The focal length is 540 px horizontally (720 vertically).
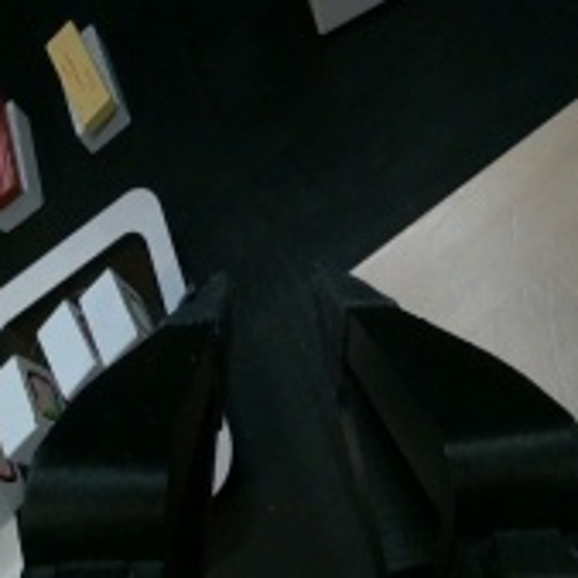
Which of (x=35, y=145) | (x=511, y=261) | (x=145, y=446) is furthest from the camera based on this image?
(x=35, y=145)

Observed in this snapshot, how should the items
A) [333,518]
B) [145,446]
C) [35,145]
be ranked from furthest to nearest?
1. [35,145]
2. [333,518]
3. [145,446]

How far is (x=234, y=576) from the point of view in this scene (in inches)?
11.08

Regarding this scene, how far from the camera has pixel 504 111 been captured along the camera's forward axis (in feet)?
1.060

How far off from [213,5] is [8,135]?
17.9 cm

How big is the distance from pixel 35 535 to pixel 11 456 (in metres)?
0.231

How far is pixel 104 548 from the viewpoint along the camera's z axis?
2.78 inches

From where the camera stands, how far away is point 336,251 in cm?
32.4

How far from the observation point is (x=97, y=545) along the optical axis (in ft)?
0.231

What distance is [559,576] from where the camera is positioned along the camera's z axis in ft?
0.237

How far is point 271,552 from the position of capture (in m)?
0.281

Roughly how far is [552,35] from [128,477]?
0.344 m

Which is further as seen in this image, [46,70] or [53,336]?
[46,70]

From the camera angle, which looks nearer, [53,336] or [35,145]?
[53,336]

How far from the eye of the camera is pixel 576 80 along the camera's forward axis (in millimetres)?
318

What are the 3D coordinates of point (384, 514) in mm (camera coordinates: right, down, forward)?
(19, 33, 111)

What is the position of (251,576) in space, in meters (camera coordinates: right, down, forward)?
(-0.020, 0.109, 0.279)

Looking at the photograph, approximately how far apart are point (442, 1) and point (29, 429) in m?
0.323

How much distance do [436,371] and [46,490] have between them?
0.061m

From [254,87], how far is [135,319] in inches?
6.53

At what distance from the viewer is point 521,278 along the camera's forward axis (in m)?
0.193

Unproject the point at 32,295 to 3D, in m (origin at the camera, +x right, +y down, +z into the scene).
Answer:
(-0.167, 0.004, 0.337)

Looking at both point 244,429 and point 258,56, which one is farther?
point 258,56
